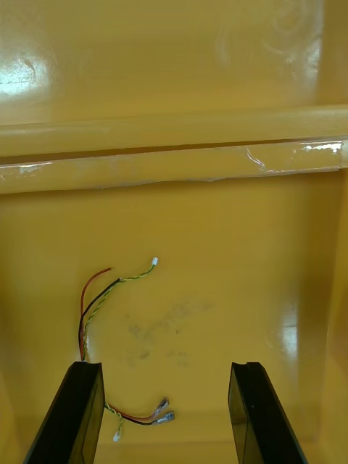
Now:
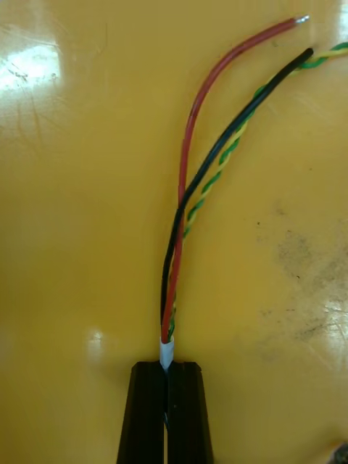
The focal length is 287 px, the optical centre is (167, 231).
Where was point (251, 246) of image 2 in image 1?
[119, 326]
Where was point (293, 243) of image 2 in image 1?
[133, 326]
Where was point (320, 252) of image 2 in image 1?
[143, 328]
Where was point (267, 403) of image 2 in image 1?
[134, 383]
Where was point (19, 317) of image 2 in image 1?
[37, 350]
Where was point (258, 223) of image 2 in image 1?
[121, 319]
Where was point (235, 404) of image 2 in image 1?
[122, 383]
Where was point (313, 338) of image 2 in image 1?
[146, 357]
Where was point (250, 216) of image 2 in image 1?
[118, 317]
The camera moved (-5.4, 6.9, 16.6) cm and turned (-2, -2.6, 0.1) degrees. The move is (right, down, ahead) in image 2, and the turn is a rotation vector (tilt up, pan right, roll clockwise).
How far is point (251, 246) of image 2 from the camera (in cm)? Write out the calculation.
In image 1: (119, 326)
Lens distortion: small
Without the rotation = (119, 326) rotated by (2, 2.6, -0.1) degrees = (133, 315)
Disparity in x = 133 − 251 = -118 px
Pixels from centre = 133 − 167 = -34 px
Depth = (focal length × move right − pixels from centre × move ahead) ÷ disparity = (287 × (-5.4) − (-34) × 16.6) ÷ (-118) = (-1549.8 − (-564.4)) ÷ (-118) = -985.4 ÷ (-118) = 8.4 cm
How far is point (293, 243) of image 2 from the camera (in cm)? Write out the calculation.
In image 1: (133, 326)
Lens distortion: small
Without the rotation = (133, 326) rotated by (2, 2.6, -0.1) degrees = (147, 315)
Disparity in x = 147 − 293 = -146 px
Pixels from centre = 147 − 167 = -20 px
Depth = (focal length × move right − pixels from centre × move ahead) ÷ disparity = (287 × (-5.4) − (-20) × 16.6) ÷ (-146) = (-1549.8 − (-332)) ÷ (-146) = -1217.8 ÷ (-146) = 8.3 cm
